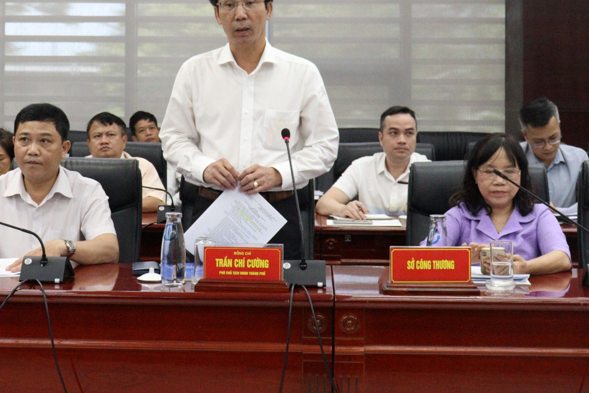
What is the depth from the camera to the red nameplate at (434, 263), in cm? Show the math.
Edges: (389, 265), (470, 265)
Actual size across the line of sight ~ 17.6 cm
Size in the image = 470 - 389 = 81 px
Focal length ~ 860 px
Depth = focal length * actual size / size in the image = 860 * 17.6 / 81 = 186.9 cm
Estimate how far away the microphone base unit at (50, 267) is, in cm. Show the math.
Edges: (19, 272), (74, 272)
Actual size across the line of sight ~ 12.1 cm
Size in the image = 74 - 19 = 55 px
Depth = focal length * actual size / size in the image = 860 * 12.1 / 55 = 189.2 cm
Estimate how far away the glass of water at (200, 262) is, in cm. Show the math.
Edges: (208, 236), (193, 278)
Actual size across the line of sight ~ 10.0 cm
Size in the image = sqrt((208 - 193)**2 + (278 - 236)**2) = 45 px
Depth = focal length * actual size / size in the image = 860 * 10.0 / 45 = 191.1 cm
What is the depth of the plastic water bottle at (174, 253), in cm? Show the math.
Edges: (173, 211), (173, 286)
Actual size across the line of sight ~ 16.8 cm
Size in the image = 286 - 211 = 75 px
Depth = focal length * actual size / size in the image = 860 * 16.8 / 75 = 192.6 cm
